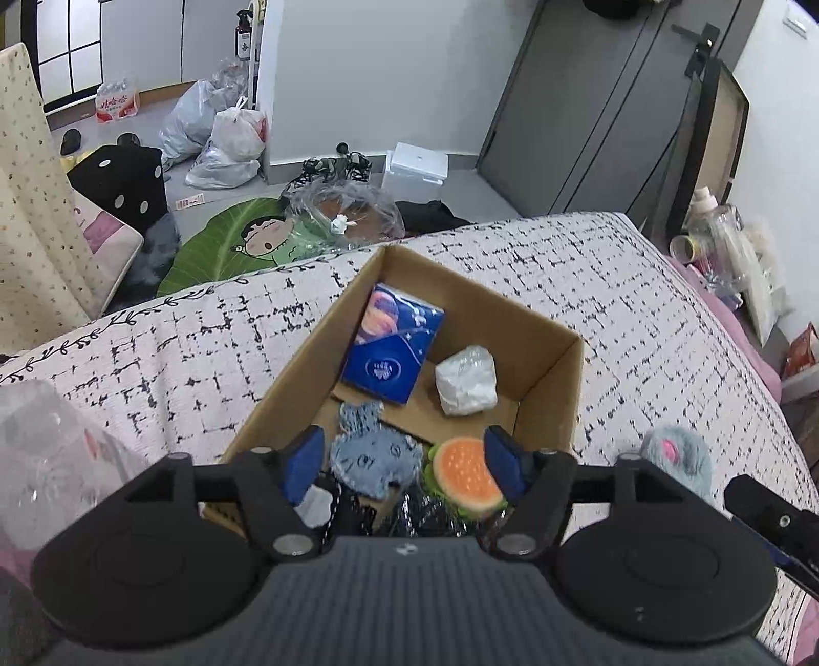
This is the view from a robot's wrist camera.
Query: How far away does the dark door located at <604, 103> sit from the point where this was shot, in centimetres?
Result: 95.2 centimetres.
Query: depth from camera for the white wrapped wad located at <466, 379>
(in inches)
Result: 10.4 inches.
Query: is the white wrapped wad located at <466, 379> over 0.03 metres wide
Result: Yes.
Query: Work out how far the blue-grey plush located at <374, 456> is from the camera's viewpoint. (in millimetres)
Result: 236 millimetres.
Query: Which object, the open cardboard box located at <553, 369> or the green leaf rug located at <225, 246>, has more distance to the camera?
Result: The green leaf rug.
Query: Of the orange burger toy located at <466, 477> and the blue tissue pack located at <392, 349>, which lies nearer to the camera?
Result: The orange burger toy.
